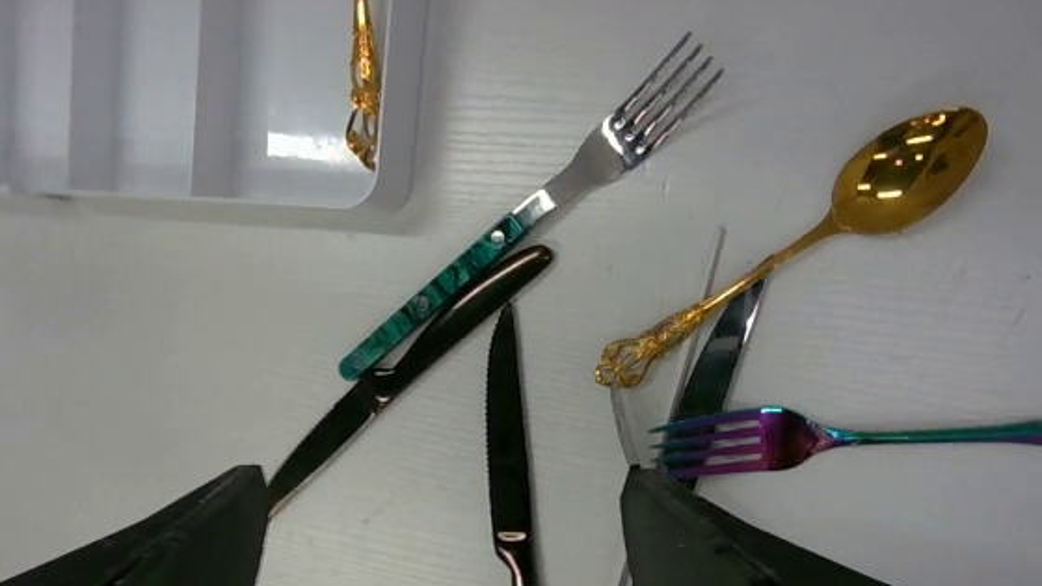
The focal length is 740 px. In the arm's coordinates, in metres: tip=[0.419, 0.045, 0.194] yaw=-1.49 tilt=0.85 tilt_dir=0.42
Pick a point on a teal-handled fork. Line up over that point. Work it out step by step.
Teal-handled fork: pixel (754, 439)
Where the gripper would land: (602, 400)
Error right in the image ≈ 0.063 m
Error up in the image ≈ -0.015 m
Image right, in the arm's axes = (cos(yaw), sin(yaw)) = (cos(-1.49), sin(-1.49)) = (0.081, -0.997)
Image up, in the arm's axes = (-sin(yaw), cos(yaw)) = (0.997, 0.081)
Move = error right · image right + error up · image up = 0.063 · (0.081, -0.997) + (-0.015) · (0.997, 0.081) = (-0.010, -0.064) m
Target = tip + move = (0.419, 0.045) + (-0.010, -0.064) = (0.409, -0.019) m
Distance to move = √((-0.010)² + (-0.064)²) = 0.065 m
Lined up before moving (within 0.02 m)? 0.065 ≥ 0.02, so no
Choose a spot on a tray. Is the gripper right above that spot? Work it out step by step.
Tray: pixel (114, 66)
Where the gripper would land: (602, 400)
Error right in the image ≈ -0.265 m
Error up in the image ≈ 0.178 m
Image right, in the arm's axes = (cos(yaw), sin(yaw)) = (cos(-1.49), sin(-1.49)) = (0.081, -0.997)
Image up, in the arm's axes = (-sin(yaw), cos(yaw)) = (0.997, 0.081)
Move = error right · image right + error up · image up = -0.265 · (0.081, -0.997) + 0.178 · (0.997, 0.081) = (0.156, 0.279) m
Target = tip + move = (0.419, 0.045) + (0.156, 0.279) = (0.575, 0.324) m
Distance to move = √(0.156² + 0.279²) = 0.320 m
Lined up (within 0.02 m)? 0.320 ≥ 0.02, so no
